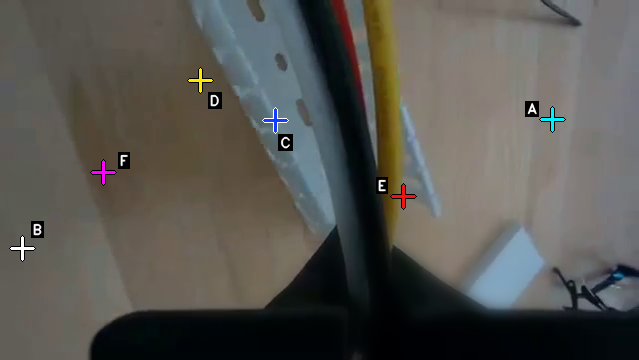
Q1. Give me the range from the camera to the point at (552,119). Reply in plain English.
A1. 24cm or so.

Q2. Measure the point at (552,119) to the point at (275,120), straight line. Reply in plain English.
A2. Roughly 21cm in a straight line.

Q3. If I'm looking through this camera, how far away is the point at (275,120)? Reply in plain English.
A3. It's roughly 16cm from the lens.

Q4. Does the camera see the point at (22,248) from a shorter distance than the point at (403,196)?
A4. yes

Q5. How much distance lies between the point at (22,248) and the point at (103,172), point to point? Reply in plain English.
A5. Somewhere around 4cm.

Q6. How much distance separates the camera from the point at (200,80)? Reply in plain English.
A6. Around 14cm.

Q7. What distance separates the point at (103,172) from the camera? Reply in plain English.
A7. Roughly 13cm from the viewpoint.

